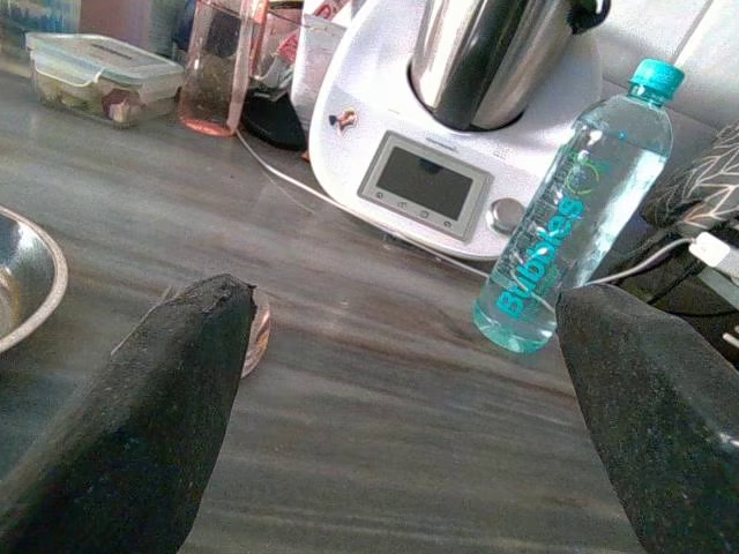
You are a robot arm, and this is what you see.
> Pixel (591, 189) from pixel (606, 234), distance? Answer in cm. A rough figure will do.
That's roughly 4 cm.
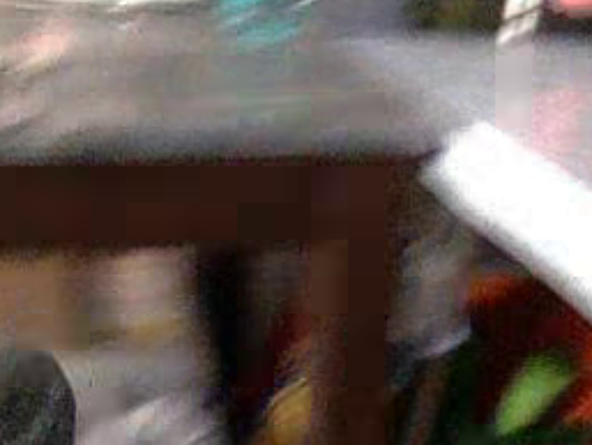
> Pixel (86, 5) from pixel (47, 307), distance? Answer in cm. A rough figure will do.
That's roughly 38 cm.
